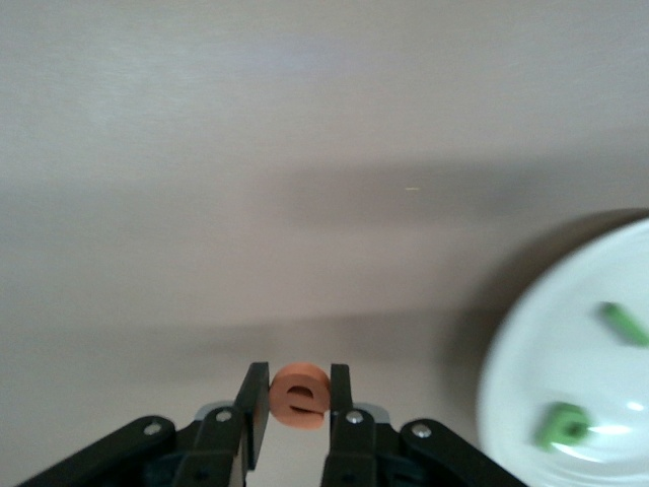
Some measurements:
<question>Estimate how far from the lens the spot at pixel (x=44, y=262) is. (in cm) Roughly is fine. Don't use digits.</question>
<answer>Twenty-one centimetres.</answer>
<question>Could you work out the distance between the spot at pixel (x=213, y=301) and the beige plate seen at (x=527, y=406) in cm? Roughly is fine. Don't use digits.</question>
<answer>Nineteen centimetres.</answer>
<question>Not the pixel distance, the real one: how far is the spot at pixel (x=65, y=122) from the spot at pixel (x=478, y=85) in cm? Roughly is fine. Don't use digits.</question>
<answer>Twenty centimetres.</answer>
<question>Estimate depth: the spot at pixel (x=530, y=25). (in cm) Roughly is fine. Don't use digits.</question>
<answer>Eighteen centimetres.</answer>
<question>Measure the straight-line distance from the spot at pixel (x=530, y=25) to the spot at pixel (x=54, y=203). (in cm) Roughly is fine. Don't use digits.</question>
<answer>Twenty-five centimetres.</answer>
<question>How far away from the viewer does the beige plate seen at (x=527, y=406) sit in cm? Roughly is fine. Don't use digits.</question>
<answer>Twenty-three centimetres.</answer>
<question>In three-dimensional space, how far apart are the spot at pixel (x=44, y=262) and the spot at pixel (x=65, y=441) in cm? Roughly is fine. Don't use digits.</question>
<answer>Twelve centimetres.</answer>
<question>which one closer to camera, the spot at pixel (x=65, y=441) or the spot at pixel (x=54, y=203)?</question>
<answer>The spot at pixel (x=54, y=203).</answer>
